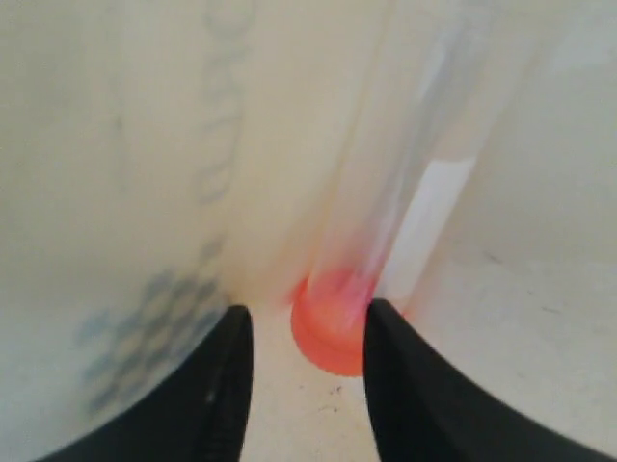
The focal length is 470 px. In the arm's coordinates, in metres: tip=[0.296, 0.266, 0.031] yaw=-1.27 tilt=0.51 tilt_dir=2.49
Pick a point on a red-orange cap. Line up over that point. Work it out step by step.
Red-orange cap: at (334, 337)
Going straight down, the gripper lands at: (346, 265)
Error right in the picture ~ 0.001 m
Error up in the picture ~ -0.022 m
Picture right, in the arm's axes = (cos(yaw), sin(yaw)) = (cos(-1.27), sin(-1.27)) = (0.296, -0.955)
Picture up, in the arm's axes = (-sin(yaw), cos(yaw)) = (0.955, 0.296)
Move = error right * picture right + error up * picture up = 0.001 * (0.296, -0.955) + (-0.022) * (0.955, 0.296) = (-0.021, -0.007) m
Goal = tip + move = (0.296, 0.266) + (-0.021, -0.007) = (0.275, 0.259) m
Distance to move = sqrt((-0.021)**2 + (-0.007)**2) = 0.022 m
Lined up before moving (within 0.02 m)? 0.022 >= 0.02, so no
